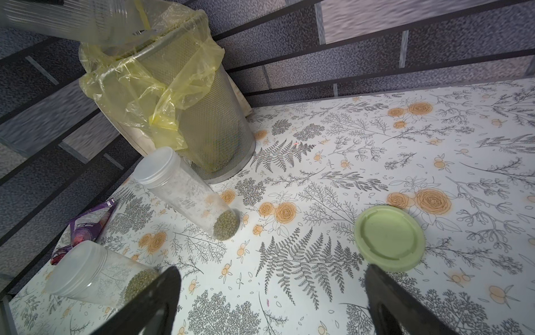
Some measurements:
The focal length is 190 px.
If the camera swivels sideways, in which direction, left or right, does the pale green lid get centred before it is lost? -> right
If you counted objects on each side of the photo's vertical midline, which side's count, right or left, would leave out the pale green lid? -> left
